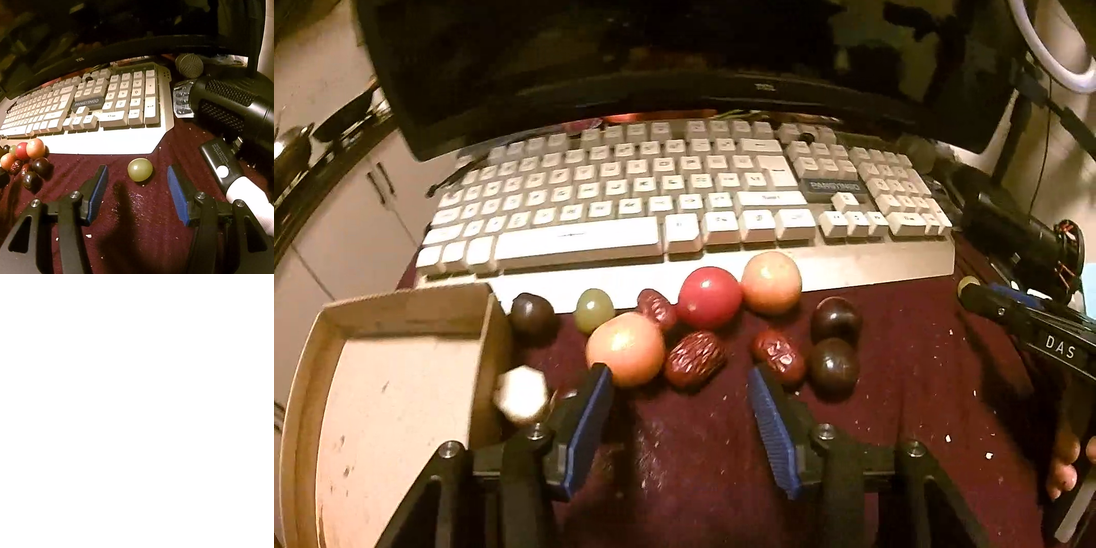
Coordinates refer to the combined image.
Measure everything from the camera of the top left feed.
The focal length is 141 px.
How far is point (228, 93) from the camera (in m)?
0.10
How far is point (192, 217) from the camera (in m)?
0.06
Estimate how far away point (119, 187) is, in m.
0.13
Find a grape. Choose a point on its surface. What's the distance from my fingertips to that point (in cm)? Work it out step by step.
Where the fingertips would meet: pixel (137, 171), depth ≈ 12.9 cm
Grape: pixel (139, 170), depth ≈ 12.2 cm
Ahead = object depth − fingertip depth = 12.2 − 12.9 = -0.7 cm
Right of the fingertips ≈ 0.1 cm
Down from the fingertips ≈ -0.4 cm
Straight-line distance = √(ahead² + right² + down²) = √((-0.7)² + 0.1² + (-0.4)²) = 0.8 cm
